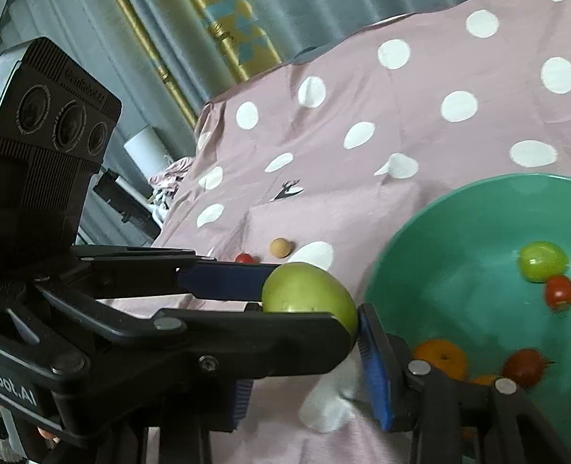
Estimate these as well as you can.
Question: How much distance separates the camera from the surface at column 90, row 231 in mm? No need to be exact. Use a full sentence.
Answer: The camera is separated from the surface at column 90, row 231 by 2246 mm.

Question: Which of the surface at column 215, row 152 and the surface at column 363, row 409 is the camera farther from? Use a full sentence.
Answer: Checking the surface at column 215, row 152 against the surface at column 363, row 409, the farther from the camera turns out to be the surface at column 215, row 152.

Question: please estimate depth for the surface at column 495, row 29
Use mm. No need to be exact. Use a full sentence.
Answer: The surface at column 495, row 29 is at a depth of 335 mm.

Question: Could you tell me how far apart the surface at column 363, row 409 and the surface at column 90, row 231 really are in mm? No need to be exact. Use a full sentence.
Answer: The actual distance between the surface at column 363, row 409 and the surface at column 90, row 231 is close to 2775 mm.

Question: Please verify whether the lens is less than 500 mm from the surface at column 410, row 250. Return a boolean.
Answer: True

